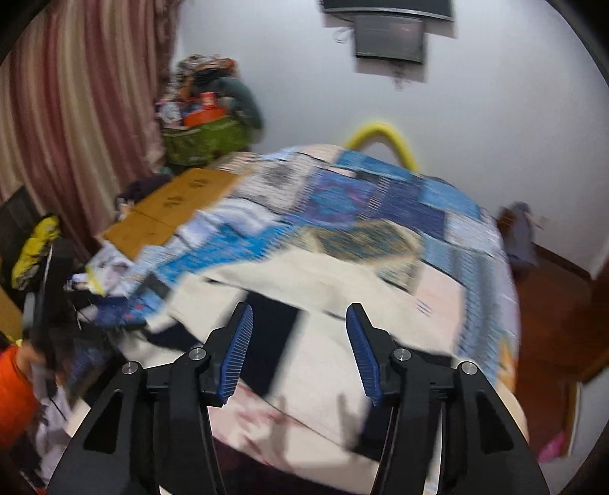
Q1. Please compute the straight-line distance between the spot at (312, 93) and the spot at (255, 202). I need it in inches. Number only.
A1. 43.3

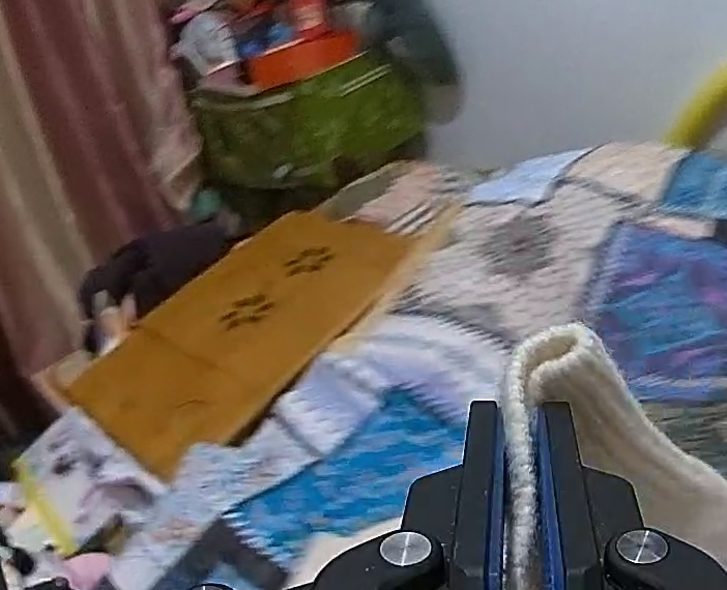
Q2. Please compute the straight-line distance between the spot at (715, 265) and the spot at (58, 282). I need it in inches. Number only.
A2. 62.3

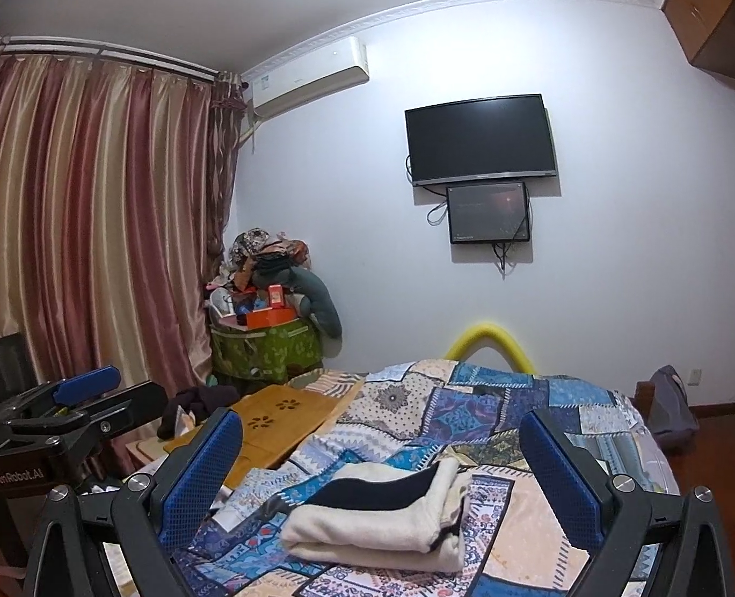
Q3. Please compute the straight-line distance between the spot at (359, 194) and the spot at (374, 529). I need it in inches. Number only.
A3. 70.1

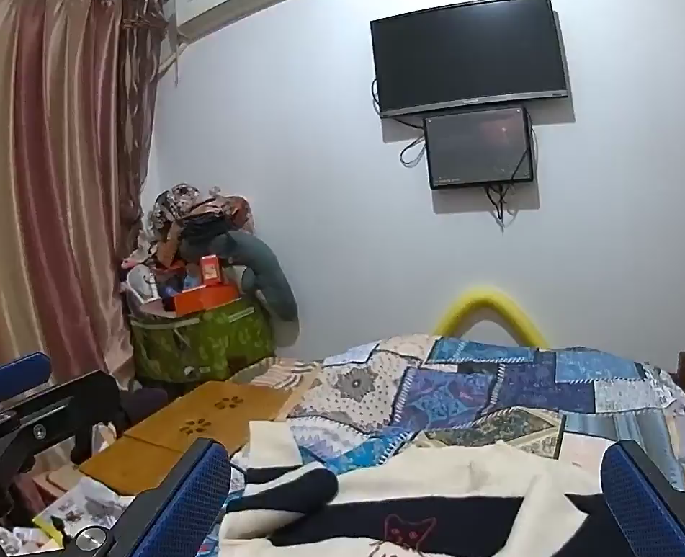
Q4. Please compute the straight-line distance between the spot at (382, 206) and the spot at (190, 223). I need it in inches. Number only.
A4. 34.2

